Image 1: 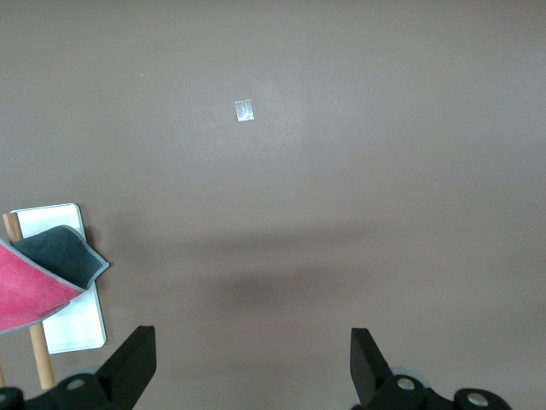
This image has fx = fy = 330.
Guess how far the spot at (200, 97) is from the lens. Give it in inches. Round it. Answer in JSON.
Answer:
{"value_in": 20}
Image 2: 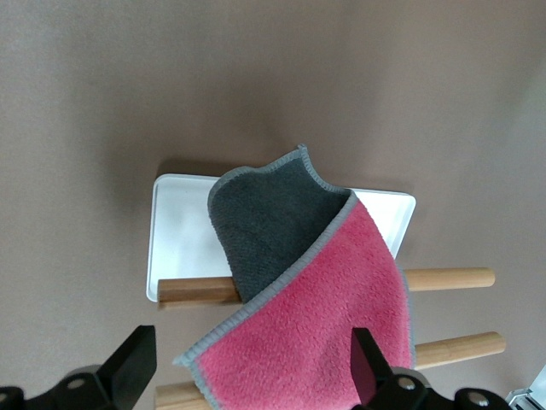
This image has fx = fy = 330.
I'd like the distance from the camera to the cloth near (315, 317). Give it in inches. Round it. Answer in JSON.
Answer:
{"value_in": 6}
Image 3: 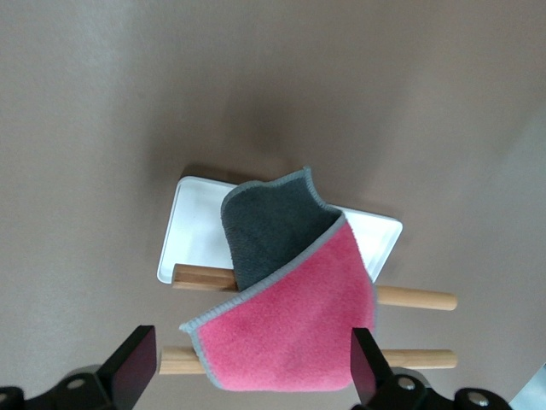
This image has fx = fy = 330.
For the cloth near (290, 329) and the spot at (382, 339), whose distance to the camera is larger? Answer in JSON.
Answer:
{"value": "spot at (382, 339)"}
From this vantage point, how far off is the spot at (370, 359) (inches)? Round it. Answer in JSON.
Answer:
{"value_in": 5}
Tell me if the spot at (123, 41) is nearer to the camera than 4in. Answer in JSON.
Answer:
{"value": false}
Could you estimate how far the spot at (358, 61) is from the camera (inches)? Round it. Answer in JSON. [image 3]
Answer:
{"value_in": 11}
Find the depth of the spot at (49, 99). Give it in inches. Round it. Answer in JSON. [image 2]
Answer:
{"value_in": 8}
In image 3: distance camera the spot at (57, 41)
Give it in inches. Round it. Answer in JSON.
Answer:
{"value_in": 8}
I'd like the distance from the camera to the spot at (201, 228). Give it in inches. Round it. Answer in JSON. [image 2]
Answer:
{"value_in": 10}
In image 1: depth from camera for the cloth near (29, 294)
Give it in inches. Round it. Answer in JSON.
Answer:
{"value_in": 17}
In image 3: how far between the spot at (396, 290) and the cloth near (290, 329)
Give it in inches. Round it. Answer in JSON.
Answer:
{"value_in": 4}
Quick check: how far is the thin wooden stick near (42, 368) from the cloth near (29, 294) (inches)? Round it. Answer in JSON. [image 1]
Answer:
{"value_in": 4}
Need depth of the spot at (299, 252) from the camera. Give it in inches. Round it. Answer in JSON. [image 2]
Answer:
{"value_in": 7}
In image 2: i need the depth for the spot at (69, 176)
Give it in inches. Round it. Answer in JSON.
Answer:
{"value_in": 8}
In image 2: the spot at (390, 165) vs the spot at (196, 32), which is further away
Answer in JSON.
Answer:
{"value": "spot at (390, 165)"}
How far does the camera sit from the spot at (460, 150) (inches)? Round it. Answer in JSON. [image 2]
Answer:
{"value_in": 13}
